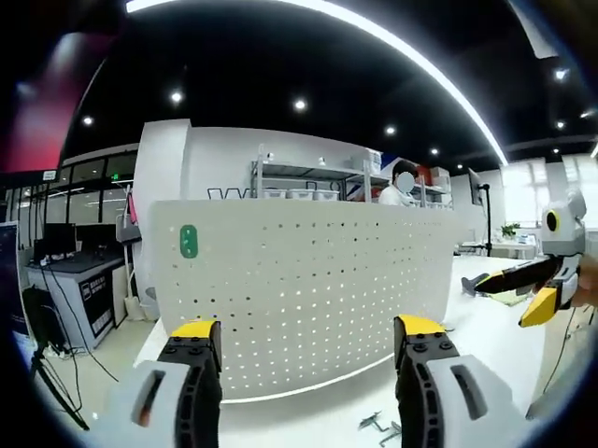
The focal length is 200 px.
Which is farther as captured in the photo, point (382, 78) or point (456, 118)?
point (456, 118)

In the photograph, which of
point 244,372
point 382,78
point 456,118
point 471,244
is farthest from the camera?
point 456,118

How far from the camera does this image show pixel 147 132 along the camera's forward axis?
1.779 meters

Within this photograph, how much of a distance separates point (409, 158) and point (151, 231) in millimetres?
4946

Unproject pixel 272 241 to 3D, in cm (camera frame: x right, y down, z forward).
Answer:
(-4.5, 1.8, 27.7)

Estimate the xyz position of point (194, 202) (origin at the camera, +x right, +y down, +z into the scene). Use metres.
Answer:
(-0.146, -0.035, 0.235)

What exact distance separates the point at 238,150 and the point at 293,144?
873 mm

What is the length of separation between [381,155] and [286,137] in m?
2.064

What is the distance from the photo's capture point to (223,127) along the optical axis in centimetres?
247.7

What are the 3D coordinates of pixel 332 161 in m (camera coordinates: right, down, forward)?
(0.473, -1.134, 3.165)

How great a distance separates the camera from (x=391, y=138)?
333.3 cm

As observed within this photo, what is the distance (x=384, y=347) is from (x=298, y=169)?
2299 mm

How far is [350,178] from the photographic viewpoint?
299.1 centimetres

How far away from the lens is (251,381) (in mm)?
262

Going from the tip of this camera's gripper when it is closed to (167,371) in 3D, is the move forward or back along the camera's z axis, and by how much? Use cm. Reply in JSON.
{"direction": "back", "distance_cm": 8.1}

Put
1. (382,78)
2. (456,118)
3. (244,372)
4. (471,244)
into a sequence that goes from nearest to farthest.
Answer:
(244,372)
(471,244)
(382,78)
(456,118)

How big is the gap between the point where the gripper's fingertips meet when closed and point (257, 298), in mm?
167

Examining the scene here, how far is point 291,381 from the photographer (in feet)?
0.950

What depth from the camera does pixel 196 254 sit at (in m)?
0.237

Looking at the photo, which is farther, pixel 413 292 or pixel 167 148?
pixel 167 148

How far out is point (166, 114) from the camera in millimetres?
2050

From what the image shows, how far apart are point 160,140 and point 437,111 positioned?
13.847 ft

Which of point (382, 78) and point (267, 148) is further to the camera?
point (267, 148)

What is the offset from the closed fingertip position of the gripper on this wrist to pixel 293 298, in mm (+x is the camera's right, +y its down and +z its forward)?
(-13, 56, 165)

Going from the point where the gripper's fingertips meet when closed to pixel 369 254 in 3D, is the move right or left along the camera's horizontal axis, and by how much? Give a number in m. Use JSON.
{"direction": "right", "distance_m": 0.120}

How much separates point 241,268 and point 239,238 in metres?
0.042

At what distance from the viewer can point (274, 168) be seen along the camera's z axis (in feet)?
7.525
